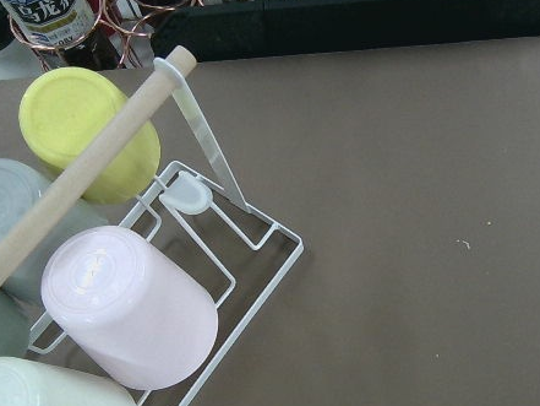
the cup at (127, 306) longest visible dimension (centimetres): 10.0
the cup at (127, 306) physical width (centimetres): 6.2
